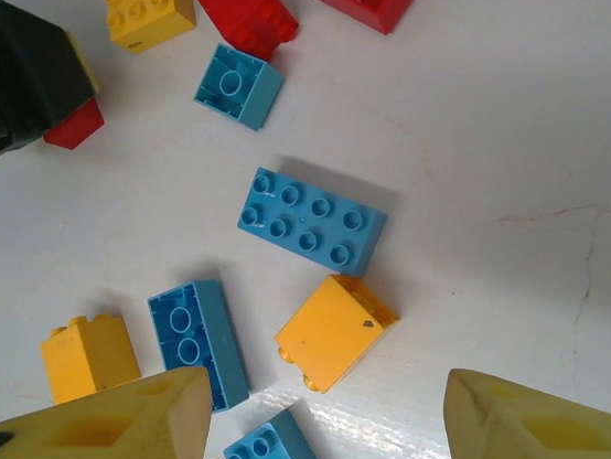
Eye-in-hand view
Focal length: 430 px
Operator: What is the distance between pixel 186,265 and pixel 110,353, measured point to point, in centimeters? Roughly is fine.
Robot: 6
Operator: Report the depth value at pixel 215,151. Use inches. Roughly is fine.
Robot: 10
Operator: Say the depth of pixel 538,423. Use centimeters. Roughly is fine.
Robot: 7
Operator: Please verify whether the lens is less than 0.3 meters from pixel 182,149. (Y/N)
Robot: Y
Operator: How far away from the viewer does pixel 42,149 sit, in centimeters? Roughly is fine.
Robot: 30
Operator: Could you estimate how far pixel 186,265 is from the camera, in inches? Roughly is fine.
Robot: 10
